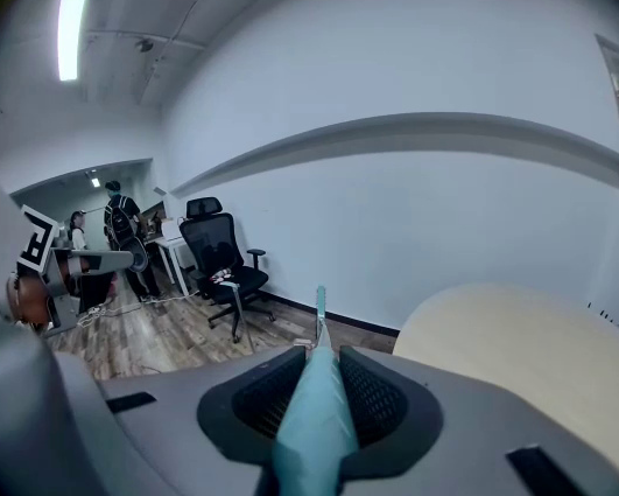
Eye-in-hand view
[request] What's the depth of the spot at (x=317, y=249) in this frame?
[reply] approximately 1.38 metres
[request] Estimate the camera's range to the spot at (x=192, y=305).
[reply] approximately 1.99 metres
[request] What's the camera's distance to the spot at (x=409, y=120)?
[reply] approximately 0.72 metres
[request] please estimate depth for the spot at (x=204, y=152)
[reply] approximately 1.69 metres
